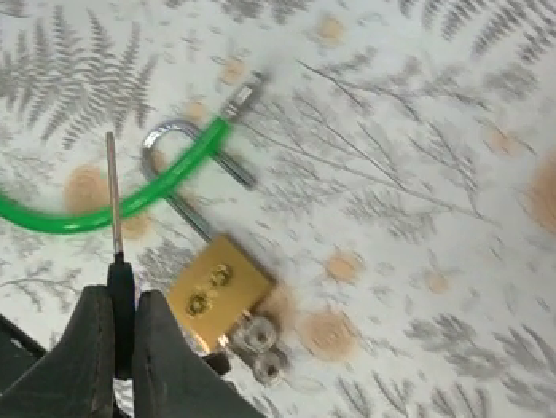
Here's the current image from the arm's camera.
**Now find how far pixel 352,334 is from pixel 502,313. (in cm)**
~7.5 cm.

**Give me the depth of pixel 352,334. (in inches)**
~15.4 in.

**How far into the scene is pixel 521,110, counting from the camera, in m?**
~0.366 m.

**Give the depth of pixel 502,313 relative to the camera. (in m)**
~0.364 m.

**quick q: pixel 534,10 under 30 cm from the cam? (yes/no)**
No.

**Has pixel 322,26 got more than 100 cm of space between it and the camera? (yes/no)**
No.

